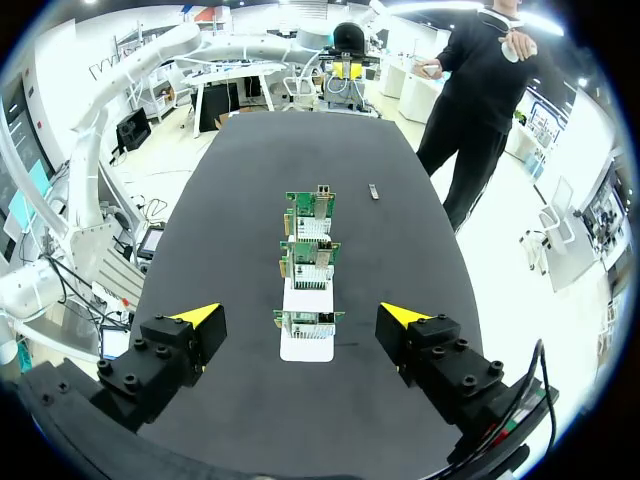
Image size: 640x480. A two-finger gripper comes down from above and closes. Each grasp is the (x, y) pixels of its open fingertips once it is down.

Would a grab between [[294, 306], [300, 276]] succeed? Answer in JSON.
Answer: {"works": false, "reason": "misses"}

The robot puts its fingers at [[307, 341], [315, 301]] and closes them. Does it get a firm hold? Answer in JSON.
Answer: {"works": true}

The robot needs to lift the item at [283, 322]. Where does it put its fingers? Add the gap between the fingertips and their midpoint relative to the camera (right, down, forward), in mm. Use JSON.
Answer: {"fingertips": [[302, 342], [311, 297]], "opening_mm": 48, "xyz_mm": [-1, 86, 198]}

